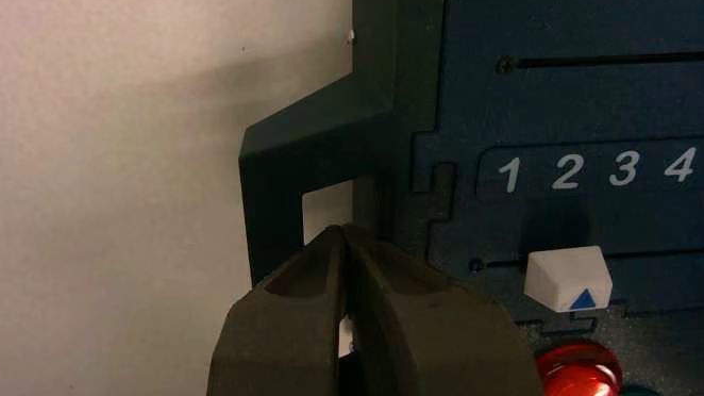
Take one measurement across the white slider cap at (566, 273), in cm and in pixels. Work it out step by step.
True size ~ 1.5 cm
Opposite edges: (564, 248), (570, 312)
Apparent size = sqrt((570 - 564)**2 + (312 - 248)**2) = 64 px
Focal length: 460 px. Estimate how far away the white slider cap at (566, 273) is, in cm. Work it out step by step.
Distance from the camera = focal length * true size / apparent size = 460 * 1.5 / 64 = 10.8 cm
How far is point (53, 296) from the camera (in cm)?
19.0
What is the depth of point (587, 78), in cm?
9.9
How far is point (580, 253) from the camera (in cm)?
11.3
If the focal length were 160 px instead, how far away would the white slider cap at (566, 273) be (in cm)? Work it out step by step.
Distance from the camera = focal length * true size / apparent size = 160 * 1.5 / 64 = 3.8 cm
